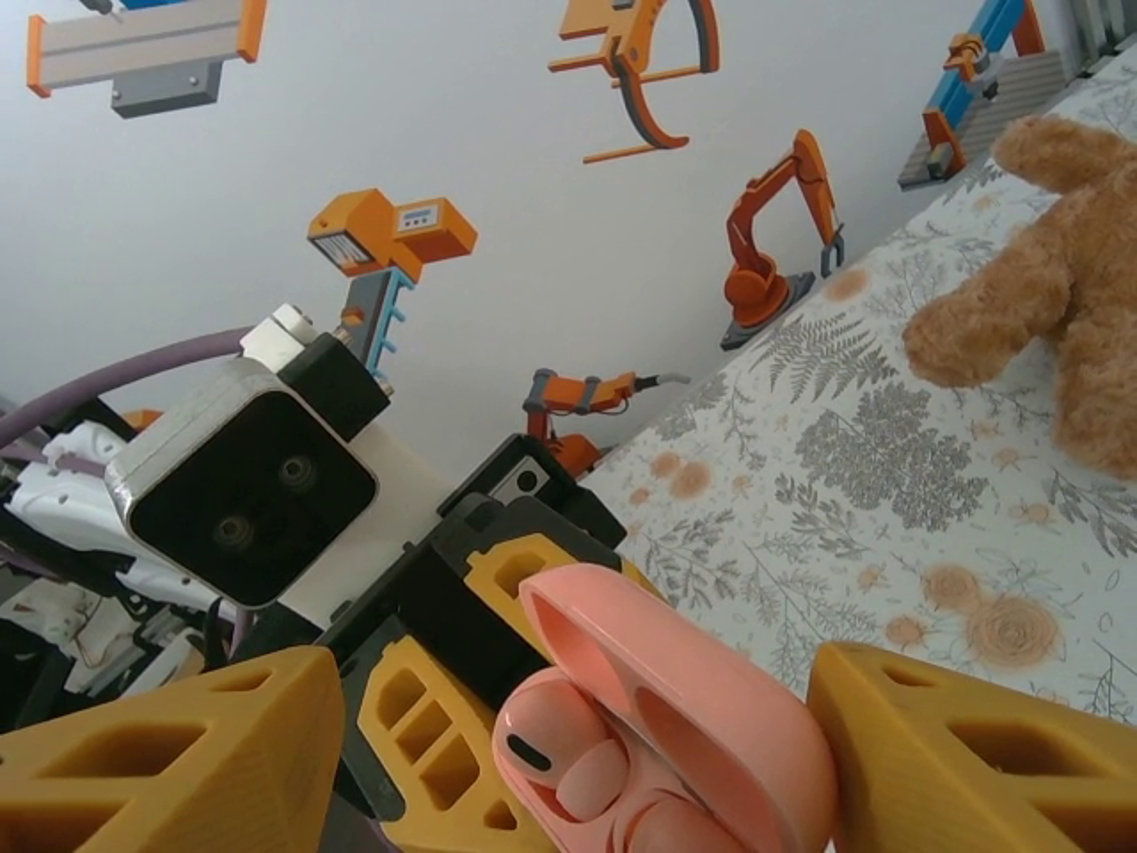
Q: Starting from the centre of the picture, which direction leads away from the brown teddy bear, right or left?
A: Left.
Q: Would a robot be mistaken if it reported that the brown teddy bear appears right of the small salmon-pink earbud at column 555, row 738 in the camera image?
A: No.
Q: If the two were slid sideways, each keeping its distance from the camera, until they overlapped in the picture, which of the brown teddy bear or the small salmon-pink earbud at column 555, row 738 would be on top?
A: The small salmon-pink earbud.
